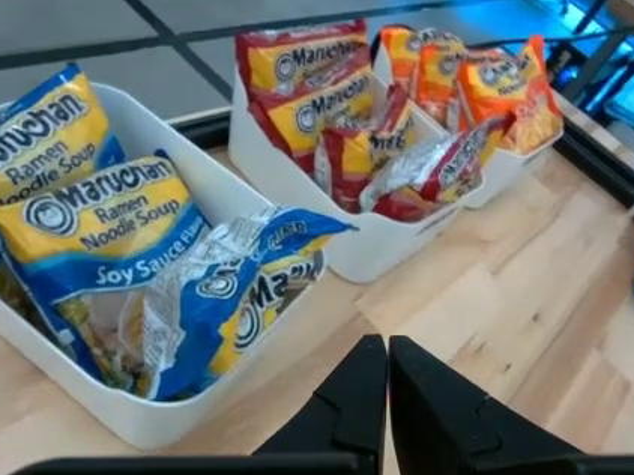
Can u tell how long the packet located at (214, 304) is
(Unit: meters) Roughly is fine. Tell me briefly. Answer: I make the packet located at (214, 304) about 0.11 m.
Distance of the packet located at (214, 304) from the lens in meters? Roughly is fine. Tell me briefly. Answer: The depth is 0.18 m.
